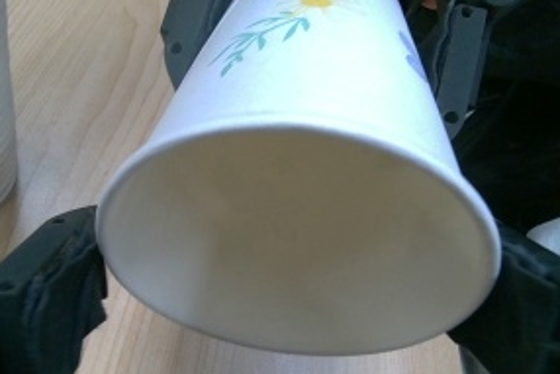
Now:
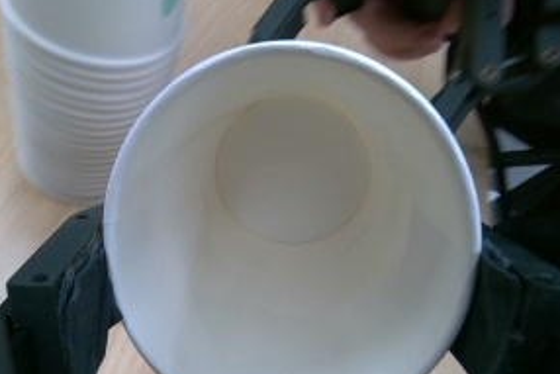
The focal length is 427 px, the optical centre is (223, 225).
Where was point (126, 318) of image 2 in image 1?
moved
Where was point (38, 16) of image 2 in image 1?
out of view
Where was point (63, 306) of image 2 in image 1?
on the gripper
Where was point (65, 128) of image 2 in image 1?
out of view
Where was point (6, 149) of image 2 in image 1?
out of view
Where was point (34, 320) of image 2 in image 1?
on the gripper
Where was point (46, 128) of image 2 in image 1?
out of view
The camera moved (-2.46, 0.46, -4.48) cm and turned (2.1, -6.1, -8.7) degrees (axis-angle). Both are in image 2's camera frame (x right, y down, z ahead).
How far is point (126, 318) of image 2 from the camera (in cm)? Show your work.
Match in image 1: it moved, so can't triangulate
Depth by eye ≈ 8.5 cm
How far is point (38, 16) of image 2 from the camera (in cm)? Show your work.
Match in image 1: out of view, so can't triangulate
Depth by eye ≈ 14.8 cm
